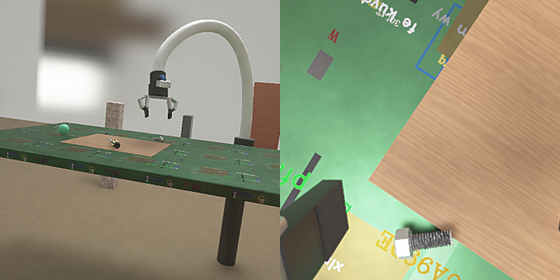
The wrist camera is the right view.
Give the end-effector-frame move to the bolt, all three parts. In centimeters, please. Roughly is fine. 2 cm to the left; 6 cm down; 6 cm forward
